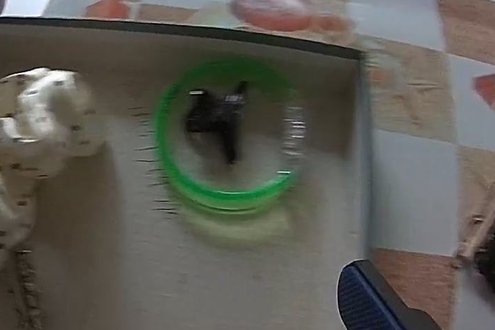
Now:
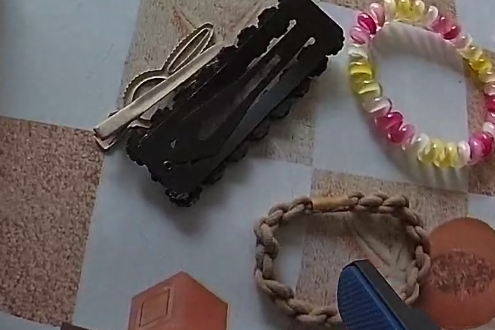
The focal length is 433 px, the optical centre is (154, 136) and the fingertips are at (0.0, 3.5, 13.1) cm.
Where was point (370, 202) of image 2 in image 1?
out of view
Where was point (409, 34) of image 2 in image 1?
out of view
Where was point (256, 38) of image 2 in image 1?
out of view
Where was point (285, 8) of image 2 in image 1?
out of view
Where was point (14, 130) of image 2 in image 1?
[403, 259]
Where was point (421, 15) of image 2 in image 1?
out of view
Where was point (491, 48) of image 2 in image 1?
out of view
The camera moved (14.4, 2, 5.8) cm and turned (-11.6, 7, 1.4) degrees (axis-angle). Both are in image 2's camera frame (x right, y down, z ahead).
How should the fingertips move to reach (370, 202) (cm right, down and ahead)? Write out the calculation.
Same point in image 1: out of view, so can't triangulate
Estimated depth ≈ 12.4 cm
Right of the camera ≈ 6.9 cm
Down from the camera ≈ 2.1 cm
Offset = (right, down, depth) − fingertips = (6.9, 2.1, 12.4) − (0.0, 3.5, 13.1) = (6.9, -1.4, -0.7) cm
Would closing now pinch that exact spot? no
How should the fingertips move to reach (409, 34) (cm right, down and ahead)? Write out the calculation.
Same point in image 1: out of view, so can't triangulate
Estimated depth ≈ 14.4 cm
Right of the camera ≈ 9.9 cm
Down from the camera ≈ -4.0 cm
Offset = (right, down, depth) − fingertips = (9.9, -4.0, 14.4) − (0.0, 3.5, 13.1) = (9.9, -7.5, 1.3) cm
Would closing now pinch that exact spot? no
